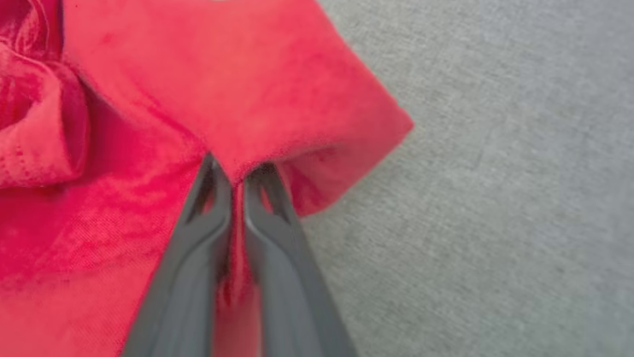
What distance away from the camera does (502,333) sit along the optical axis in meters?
0.184

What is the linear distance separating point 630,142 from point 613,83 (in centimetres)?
2.8

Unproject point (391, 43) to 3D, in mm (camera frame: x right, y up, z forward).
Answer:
(36, 66, 208)

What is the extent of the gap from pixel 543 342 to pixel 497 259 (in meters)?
0.034

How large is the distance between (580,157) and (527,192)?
0.096 feet

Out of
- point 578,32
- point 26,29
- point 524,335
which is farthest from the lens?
point 578,32

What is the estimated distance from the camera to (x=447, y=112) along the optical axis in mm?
201

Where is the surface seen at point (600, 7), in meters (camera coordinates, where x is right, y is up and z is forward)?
(0.138, 0.085, 0.224)

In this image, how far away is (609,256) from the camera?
0.635ft

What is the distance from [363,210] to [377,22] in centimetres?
9.5

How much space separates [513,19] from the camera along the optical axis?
217 millimetres

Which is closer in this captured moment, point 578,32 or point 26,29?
point 26,29

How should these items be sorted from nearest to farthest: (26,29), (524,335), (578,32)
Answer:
(26,29)
(524,335)
(578,32)

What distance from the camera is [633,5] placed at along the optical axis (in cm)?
22.6

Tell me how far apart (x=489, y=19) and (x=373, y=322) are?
0.502ft

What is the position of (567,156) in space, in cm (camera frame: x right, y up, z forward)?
(10.6, 1.0, 20.1)

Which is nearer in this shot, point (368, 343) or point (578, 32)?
point (368, 343)

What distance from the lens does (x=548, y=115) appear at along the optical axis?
20.5 cm

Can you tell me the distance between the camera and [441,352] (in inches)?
7.13

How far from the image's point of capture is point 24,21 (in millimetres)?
144

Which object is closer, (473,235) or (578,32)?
(473,235)

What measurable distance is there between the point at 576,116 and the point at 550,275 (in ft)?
0.235

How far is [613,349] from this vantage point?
0.612 ft
